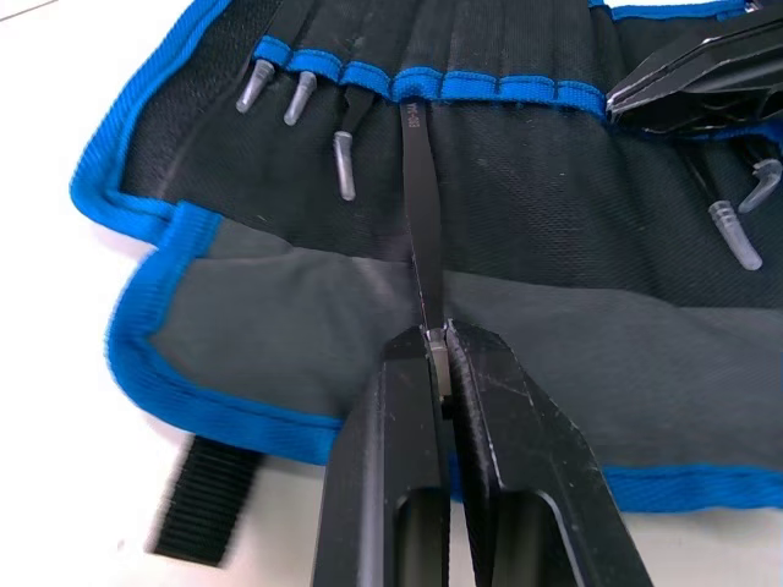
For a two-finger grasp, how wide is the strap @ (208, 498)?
0.014 metres.
